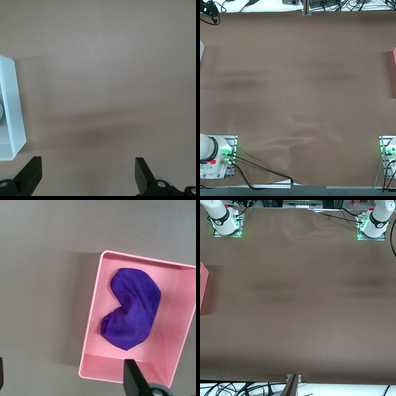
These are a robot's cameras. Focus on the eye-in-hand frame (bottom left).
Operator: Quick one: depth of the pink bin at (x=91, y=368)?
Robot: 56 cm
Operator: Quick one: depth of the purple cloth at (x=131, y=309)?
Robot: 55 cm
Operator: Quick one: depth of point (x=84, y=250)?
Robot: 54 cm
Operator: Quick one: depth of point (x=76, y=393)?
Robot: 65 cm
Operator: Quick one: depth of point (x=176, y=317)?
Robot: 57 cm
